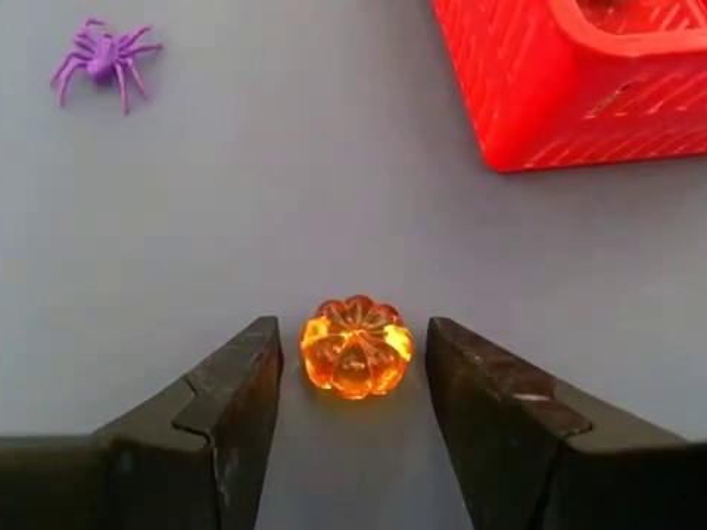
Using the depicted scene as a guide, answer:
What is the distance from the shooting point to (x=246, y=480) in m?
0.074

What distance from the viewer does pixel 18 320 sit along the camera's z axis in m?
0.103

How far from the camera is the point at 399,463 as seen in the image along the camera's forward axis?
10.4cm

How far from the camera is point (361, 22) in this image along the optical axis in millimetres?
150

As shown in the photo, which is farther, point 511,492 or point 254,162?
point 254,162

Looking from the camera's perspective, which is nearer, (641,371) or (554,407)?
(554,407)

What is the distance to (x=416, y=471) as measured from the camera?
104 mm

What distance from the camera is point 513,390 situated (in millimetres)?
73

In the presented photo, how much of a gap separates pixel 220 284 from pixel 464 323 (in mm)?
59

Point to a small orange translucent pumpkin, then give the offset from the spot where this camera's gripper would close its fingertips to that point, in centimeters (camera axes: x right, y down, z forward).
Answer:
(354, 349), offset (0.1, -0.1, -1.1)

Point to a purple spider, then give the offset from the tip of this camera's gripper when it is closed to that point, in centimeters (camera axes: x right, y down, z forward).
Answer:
(105, 64), offset (-6.9, -7.5, 1.9)

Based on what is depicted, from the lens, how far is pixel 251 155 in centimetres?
12.7

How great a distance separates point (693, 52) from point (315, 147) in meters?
0.081

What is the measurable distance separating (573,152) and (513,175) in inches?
0.64

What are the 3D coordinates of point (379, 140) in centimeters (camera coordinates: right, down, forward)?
(0.7, -3.5, 13.4)

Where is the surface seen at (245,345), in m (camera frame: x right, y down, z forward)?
(-0.020, 0.015, 0.086)

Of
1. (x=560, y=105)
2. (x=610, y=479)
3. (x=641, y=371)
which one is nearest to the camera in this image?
(x=610, y=479)

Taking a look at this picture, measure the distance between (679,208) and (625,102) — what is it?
56 mm

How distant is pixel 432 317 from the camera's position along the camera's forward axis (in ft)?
0.385
